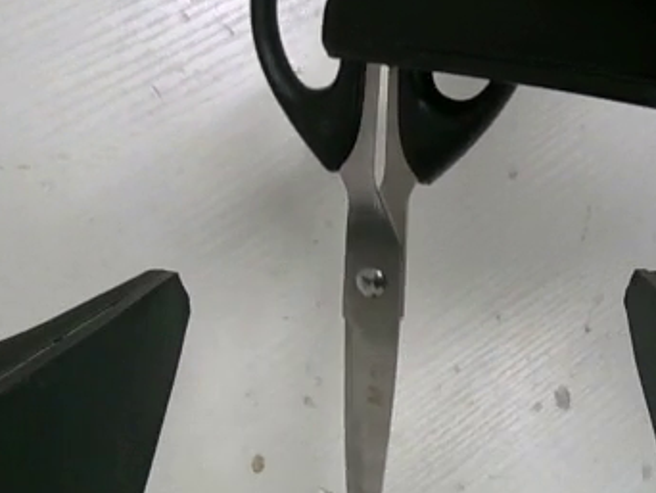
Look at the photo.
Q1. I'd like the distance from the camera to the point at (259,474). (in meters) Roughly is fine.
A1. Roughly 0.25 meters

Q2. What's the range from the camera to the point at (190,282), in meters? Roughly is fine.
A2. Roughly 0.24 meters

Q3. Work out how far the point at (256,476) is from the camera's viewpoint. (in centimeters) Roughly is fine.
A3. Roughly 25 centimeters

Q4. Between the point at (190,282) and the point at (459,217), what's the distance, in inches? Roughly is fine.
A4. Roughly 4 inches

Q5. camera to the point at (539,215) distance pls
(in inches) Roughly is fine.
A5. Roughly 10 inches

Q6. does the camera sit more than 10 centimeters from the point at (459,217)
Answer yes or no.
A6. Yes

